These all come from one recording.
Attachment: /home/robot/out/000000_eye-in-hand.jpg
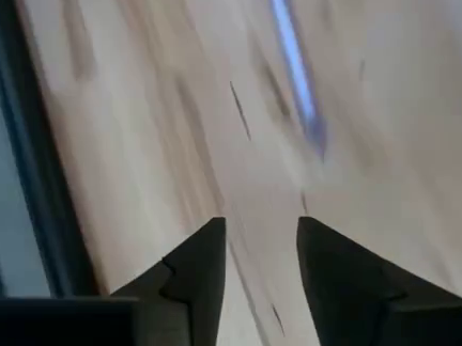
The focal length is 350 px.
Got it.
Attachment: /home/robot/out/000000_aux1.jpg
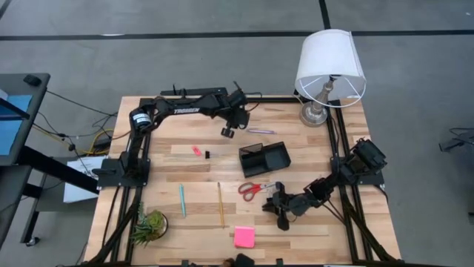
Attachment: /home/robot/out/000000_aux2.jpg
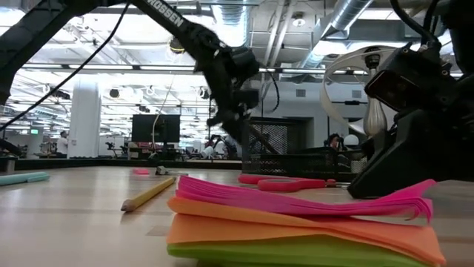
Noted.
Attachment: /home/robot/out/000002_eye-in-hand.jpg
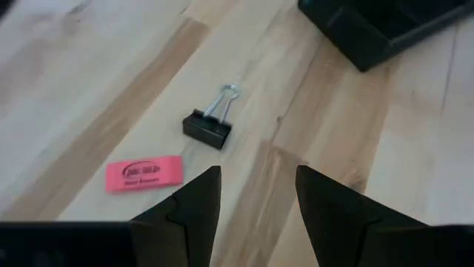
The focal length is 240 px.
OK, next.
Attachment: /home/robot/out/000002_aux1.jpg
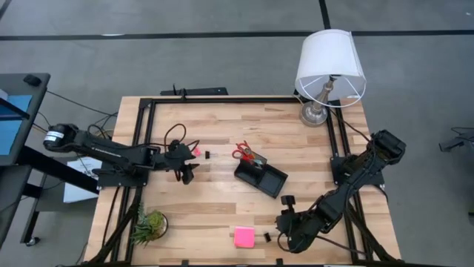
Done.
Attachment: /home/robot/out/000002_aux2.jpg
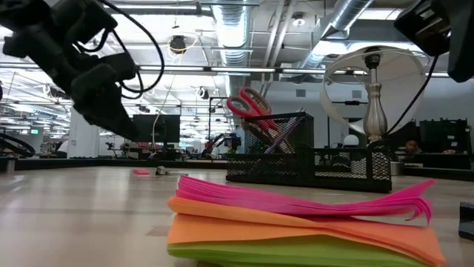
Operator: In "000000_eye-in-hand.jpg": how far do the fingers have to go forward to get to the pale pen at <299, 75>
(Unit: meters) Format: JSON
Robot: {"value_m": 0.075}
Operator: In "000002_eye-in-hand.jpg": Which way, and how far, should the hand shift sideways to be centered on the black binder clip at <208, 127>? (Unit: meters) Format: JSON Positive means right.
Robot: {"right_m": -0.032}
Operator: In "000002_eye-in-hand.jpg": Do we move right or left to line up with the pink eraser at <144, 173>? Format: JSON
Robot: {"value": "left"}
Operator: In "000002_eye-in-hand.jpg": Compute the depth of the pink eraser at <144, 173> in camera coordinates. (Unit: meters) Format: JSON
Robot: {"value_m": 0.162}
